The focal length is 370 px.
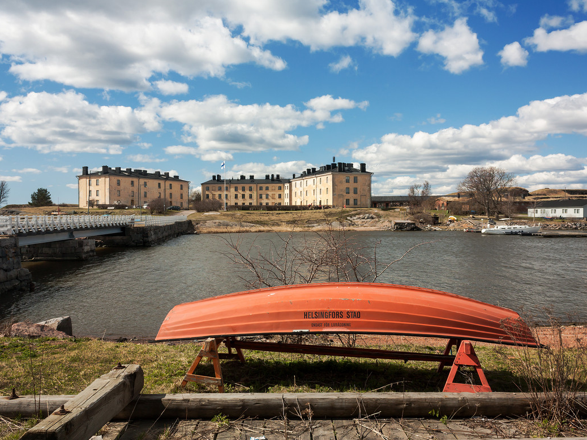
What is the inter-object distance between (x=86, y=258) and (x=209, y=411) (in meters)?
31.1

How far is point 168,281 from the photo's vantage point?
1948cm

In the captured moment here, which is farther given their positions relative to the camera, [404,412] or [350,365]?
[350,365]

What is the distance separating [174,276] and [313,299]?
60.4ft

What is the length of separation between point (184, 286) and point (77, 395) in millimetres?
15461

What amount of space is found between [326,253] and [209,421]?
566 centimetres

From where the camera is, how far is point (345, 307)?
14.1 feet

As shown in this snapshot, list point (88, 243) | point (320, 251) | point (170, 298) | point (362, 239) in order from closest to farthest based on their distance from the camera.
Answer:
1. point (320, 251)
2. point (170, 298)
3. point (88, 243)
4. point (362, 239)

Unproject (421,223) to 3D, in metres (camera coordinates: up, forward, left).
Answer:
(-0.78, 71.90, -25.48)

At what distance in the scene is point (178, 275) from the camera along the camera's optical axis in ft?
71.1

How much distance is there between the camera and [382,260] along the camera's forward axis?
26.2m

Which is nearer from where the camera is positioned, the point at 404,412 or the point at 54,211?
the point at 404,412

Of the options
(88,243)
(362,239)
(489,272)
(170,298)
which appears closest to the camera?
(170,298)

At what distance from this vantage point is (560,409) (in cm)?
351

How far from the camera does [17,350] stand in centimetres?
658

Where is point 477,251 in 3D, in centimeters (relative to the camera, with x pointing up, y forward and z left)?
(-302, 3434, -1757)

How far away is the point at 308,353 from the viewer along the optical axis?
4936 mm

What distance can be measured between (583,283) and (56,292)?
2612 cm

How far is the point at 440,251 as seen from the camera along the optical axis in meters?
33.7

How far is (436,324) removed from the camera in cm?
415

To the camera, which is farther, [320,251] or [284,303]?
[320,251]

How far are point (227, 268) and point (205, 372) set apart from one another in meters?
18.9

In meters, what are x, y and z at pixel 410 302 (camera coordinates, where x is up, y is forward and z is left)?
(-0.99, 4.35, -1.40)
